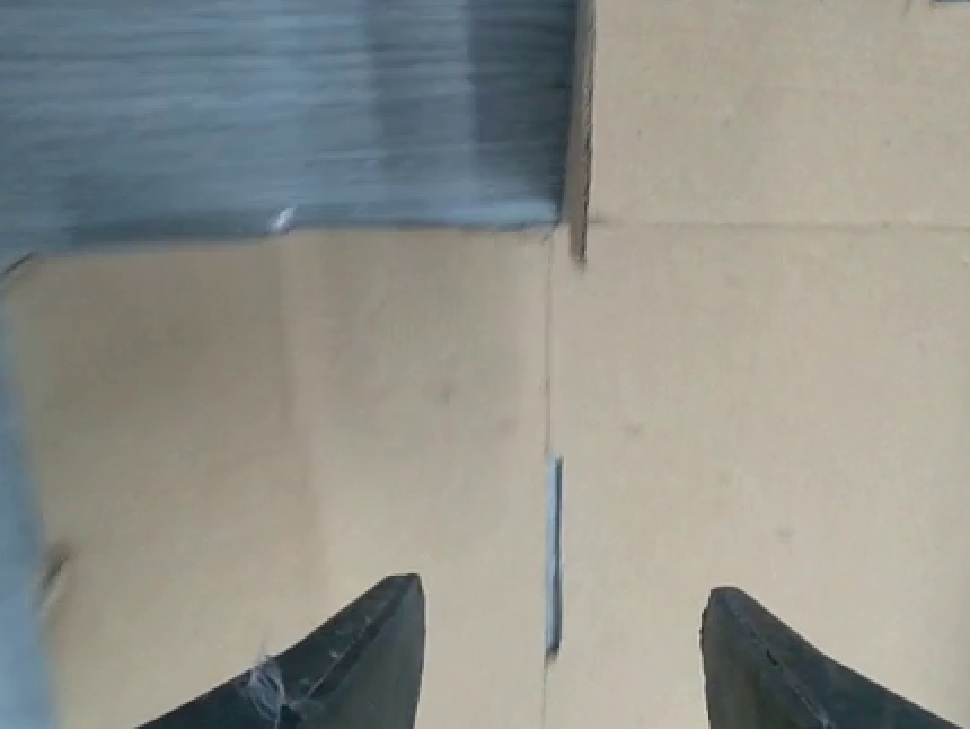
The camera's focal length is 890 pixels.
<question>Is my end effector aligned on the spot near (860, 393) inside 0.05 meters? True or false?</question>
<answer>False.</answer>
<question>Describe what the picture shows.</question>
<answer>Two dark gripper fingers are held apart over flattened tan cardboard with creases and a narrow slot, with a grey, streaked surface visible at the upper left.</answer>
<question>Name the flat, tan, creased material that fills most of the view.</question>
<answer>Cardboard</answer>
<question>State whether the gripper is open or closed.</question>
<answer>Open</answer>
